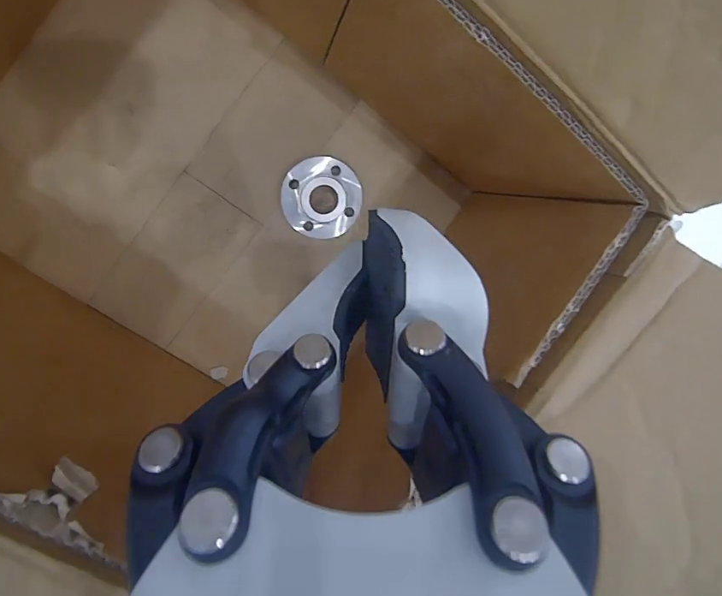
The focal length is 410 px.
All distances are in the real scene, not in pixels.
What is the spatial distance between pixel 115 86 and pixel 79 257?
111 mm

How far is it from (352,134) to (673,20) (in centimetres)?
20.0

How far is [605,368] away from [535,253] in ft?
0.22

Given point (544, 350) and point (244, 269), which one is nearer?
point (544, 350)

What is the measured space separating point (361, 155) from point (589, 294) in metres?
0.17

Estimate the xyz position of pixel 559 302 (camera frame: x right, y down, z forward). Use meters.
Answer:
(0.084, 0.003, 0.173)

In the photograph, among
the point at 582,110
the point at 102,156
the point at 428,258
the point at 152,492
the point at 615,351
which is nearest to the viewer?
the point at 152,492

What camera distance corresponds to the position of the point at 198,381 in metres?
0.30

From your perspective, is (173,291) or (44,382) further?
(173,291)

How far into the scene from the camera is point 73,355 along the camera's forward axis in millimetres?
236

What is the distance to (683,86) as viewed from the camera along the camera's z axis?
0.371ft

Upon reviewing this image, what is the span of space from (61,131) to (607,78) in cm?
29.4

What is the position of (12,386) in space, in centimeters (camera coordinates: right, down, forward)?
(-16.1, 4.1, 19.4)

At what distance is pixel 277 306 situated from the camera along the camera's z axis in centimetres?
29.9

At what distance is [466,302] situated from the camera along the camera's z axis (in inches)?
3.85

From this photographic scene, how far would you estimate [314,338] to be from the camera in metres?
0.09

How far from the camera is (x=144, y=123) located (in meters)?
0.25

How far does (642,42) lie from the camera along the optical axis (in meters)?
0.11

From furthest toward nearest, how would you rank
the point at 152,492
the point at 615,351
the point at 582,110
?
the point at 615,351
the point at 582,110
the point at 152,492

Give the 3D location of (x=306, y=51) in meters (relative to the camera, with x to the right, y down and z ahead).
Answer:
(-0.037, -0.156, 0.248)

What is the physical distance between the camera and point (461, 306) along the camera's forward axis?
0.10 meters

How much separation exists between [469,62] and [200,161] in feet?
0.62

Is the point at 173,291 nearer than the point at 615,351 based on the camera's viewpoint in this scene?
No
